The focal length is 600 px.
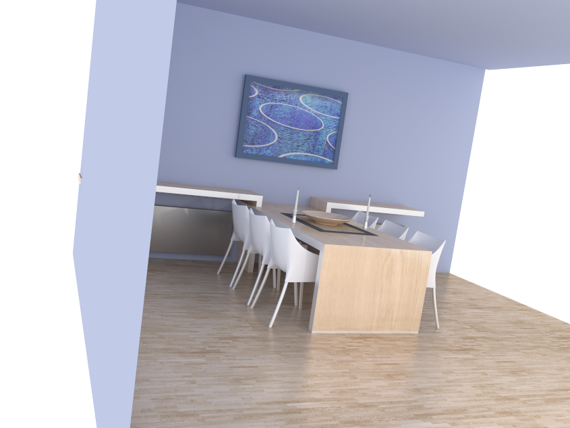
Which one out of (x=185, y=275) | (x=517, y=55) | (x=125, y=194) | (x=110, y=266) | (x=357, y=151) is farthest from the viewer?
(x=357, y=151)

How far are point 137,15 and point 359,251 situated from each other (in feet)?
8.82

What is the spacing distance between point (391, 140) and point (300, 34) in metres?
1.71

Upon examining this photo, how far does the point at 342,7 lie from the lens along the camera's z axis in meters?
5.34

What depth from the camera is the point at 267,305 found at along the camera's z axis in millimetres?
5307

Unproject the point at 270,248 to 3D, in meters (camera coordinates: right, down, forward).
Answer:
(-0.13, 0.30, 5.26)

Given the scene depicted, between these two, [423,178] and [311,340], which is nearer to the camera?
[311,340]

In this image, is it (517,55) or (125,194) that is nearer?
(125,194)

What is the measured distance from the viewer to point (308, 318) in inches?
200

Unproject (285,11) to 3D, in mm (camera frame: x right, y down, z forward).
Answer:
(0, -1982, 5858)

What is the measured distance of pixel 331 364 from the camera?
4090 mm

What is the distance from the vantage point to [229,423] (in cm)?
308

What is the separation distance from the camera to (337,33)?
6637mm

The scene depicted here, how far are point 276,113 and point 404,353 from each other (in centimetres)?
323

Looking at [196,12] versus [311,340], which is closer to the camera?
[311,340]

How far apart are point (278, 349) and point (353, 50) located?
4.03 meters

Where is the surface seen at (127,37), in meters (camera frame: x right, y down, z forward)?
(-0.78, -0.87, 2.97)

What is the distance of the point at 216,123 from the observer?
257 inches

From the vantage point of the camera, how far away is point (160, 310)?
15.7 feet

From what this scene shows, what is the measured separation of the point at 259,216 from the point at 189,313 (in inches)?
41.4

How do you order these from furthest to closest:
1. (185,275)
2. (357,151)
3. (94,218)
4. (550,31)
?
1. (357,151)
2. (185,275)
3. (550,31)
4. (94,218)

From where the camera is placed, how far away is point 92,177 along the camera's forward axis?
442 cm

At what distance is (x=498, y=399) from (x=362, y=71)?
4.32 metres
